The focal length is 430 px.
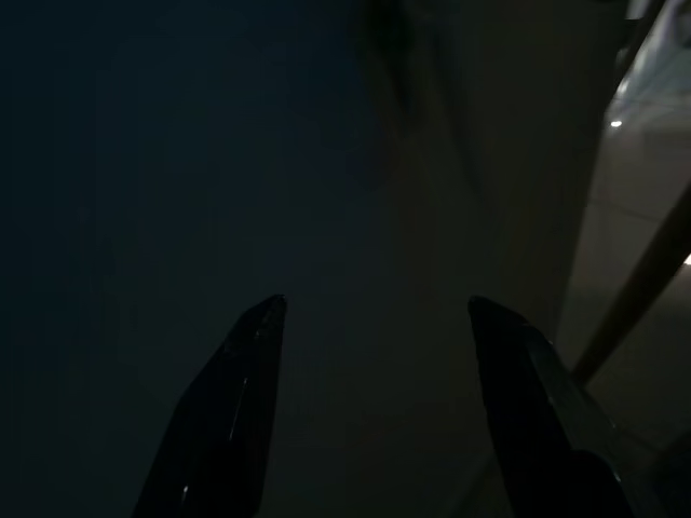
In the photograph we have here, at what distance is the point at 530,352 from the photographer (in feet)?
0.263

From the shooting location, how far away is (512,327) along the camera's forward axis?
88mm

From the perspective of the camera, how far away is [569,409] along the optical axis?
0.225ft

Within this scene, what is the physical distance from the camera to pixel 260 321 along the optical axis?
0.312ft
